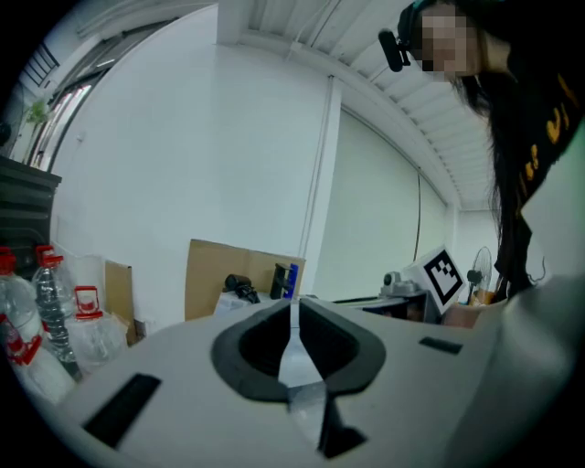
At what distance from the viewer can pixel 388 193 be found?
128.8 centimetres

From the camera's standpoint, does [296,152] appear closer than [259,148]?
No

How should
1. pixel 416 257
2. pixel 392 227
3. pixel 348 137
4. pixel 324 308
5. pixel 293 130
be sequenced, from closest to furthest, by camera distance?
pixel 324 308 < pixel 293 130 < pixel 348 137 < pixel 392 227 < pixel 416 257

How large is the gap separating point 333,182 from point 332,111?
1.867 ft

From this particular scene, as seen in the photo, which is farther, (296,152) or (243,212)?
(296,152)

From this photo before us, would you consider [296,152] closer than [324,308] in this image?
No

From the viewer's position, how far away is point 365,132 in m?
1.194

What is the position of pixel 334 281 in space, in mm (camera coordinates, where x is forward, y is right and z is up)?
(1029, 324, -381)

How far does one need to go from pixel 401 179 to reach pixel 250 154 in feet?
5.797

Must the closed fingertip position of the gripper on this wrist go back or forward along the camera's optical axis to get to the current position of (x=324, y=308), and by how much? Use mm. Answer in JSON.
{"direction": "back", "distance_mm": 25}

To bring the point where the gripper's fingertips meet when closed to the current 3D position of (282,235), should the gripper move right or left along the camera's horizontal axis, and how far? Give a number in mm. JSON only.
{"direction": "left", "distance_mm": 62}

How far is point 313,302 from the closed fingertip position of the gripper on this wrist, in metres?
0.012

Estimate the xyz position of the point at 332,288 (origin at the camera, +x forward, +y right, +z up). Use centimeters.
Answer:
(102.5, 31.1, -44.1)

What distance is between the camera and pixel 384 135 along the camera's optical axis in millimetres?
1282

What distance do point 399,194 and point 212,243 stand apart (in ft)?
6.235

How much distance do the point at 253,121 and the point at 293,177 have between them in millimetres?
431

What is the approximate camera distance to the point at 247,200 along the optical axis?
0.677 m

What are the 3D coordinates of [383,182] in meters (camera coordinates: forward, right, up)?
(1.258, 0.955, 0.534)

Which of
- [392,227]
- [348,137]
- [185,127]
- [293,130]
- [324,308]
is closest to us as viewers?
[324,308]

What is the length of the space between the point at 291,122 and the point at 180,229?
35.46 inches

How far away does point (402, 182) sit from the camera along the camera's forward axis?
4.619 feet

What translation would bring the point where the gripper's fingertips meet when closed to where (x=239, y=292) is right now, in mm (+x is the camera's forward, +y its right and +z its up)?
(426, -232, -198)

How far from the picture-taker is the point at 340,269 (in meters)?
1.050

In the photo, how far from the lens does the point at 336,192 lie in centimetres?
103.9

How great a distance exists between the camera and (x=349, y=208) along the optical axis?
108.3 centimetres

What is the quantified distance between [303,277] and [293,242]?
205 millimetres

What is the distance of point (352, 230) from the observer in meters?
1.093
